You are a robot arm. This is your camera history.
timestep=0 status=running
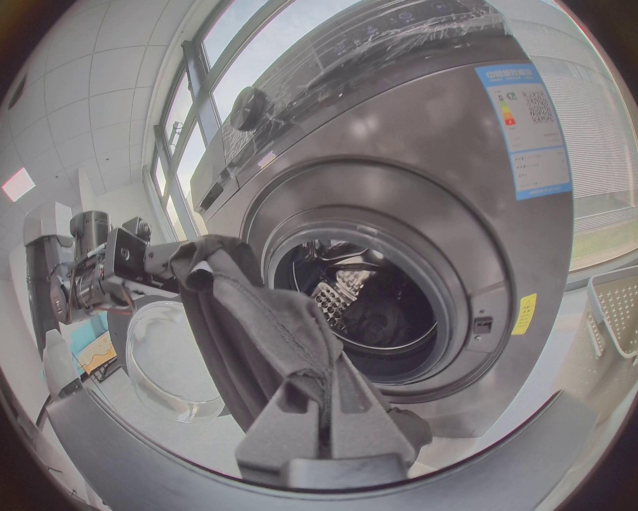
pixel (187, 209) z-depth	193 cm.
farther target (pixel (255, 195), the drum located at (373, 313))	The drum located at (373, 313).
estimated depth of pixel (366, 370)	30 cm.
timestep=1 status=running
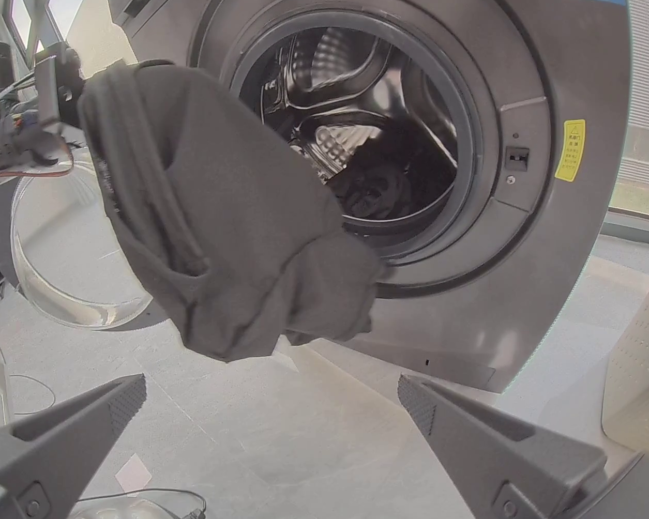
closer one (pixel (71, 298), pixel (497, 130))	Pixel (497, 130).
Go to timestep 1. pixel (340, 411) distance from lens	51 cm.
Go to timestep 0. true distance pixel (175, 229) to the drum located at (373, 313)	358 cm.
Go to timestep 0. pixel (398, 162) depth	13 cm.
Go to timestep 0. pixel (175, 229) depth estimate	258 cm.
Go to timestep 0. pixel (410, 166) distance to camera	12 cm.
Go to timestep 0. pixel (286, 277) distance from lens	34 cm.
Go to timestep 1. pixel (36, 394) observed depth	57 cm.
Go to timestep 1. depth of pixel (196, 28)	23 cm.
